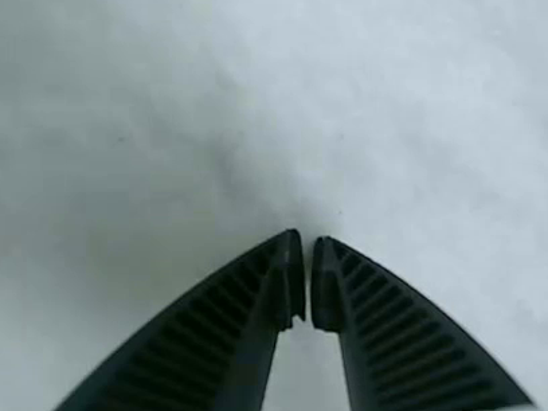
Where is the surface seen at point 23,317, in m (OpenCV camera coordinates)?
(-0.062, 0.028, 0.159)

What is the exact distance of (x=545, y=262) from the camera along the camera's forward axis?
0.146 meters

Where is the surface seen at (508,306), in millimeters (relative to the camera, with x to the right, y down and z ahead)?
(59, 25, 152)

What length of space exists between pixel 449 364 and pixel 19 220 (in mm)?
104

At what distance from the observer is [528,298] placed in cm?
15.1

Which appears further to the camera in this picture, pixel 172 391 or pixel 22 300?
pixel 22 300

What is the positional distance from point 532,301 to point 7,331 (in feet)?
0.432

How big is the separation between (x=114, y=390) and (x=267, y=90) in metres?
0.069

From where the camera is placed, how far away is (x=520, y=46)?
125mm

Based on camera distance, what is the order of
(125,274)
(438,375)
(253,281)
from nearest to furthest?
(438,375) < (253,281) < (125,274)

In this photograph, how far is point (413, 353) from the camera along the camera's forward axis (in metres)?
0.094

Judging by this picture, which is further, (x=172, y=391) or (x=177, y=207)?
(x=177, y=207)

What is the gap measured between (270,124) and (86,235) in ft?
0.170

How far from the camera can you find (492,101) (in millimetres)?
130

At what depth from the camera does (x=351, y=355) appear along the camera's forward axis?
3.91 inches

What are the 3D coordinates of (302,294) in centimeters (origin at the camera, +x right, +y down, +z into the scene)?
(0.6, 1.9, 13.3)

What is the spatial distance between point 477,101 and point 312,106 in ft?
0.119

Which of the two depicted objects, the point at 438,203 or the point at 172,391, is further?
the point at 438,203

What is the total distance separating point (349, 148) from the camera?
137mm

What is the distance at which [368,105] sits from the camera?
5.20 inches

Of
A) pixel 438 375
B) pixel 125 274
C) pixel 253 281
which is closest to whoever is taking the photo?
pixel 438 375

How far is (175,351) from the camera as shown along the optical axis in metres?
0.098

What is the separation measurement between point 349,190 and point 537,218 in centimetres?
4.5
